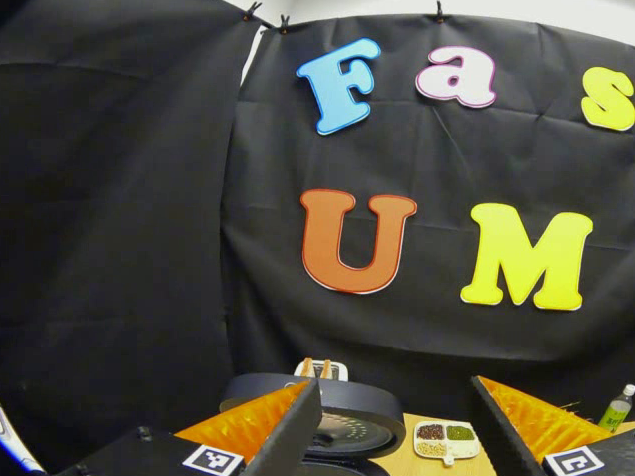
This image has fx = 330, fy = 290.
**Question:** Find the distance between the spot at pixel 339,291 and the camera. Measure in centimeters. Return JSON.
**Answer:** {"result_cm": 83.7}

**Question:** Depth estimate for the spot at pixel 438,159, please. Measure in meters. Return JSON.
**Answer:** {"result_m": 0.735}

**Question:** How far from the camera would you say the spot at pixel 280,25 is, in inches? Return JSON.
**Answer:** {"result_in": 35.0}

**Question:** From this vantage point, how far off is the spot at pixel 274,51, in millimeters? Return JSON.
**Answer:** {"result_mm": 892}

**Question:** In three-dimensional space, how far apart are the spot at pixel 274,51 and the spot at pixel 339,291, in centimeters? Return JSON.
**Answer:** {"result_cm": 88.6}

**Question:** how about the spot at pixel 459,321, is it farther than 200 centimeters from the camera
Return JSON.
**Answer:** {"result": false}

